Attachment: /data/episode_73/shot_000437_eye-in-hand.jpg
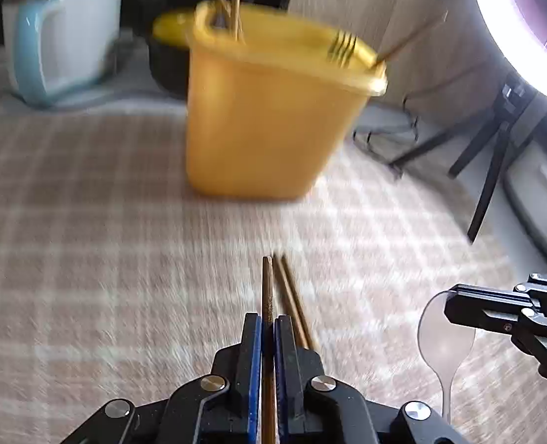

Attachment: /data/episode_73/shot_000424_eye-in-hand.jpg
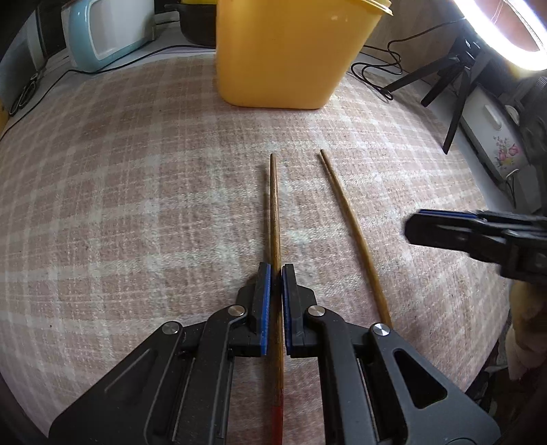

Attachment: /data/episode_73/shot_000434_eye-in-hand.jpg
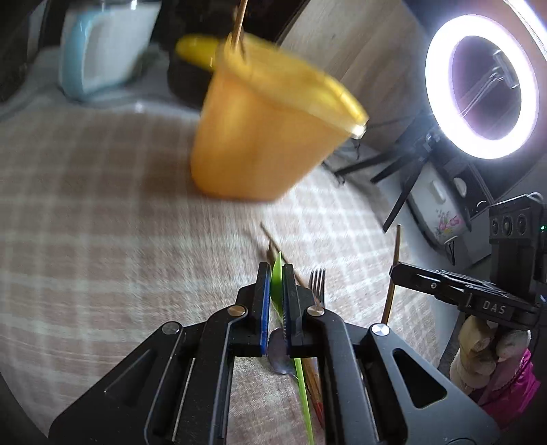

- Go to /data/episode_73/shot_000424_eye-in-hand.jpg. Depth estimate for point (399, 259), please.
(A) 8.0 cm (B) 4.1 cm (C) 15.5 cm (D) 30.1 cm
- C
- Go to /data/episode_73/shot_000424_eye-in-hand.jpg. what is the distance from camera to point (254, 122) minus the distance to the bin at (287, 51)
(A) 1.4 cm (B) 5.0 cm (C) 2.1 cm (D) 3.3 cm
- B
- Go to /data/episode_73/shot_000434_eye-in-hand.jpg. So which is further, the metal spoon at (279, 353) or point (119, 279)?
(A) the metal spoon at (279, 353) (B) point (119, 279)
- A
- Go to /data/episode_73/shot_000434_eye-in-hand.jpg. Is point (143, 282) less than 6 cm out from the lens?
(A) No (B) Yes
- A
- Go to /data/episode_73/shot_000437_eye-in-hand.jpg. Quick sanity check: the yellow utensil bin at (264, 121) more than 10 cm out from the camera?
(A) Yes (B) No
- A
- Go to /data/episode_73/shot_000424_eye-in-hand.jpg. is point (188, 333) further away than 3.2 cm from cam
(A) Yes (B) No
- A
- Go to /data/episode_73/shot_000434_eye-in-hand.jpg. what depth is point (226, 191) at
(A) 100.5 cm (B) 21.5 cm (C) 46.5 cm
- B
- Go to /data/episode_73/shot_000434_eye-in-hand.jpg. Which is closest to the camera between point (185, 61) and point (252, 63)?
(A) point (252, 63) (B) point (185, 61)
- A
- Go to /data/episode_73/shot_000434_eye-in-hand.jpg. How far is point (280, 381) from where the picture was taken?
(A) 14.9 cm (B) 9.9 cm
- A
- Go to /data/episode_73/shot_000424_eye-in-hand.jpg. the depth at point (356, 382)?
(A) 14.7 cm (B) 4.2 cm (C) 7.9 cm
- B
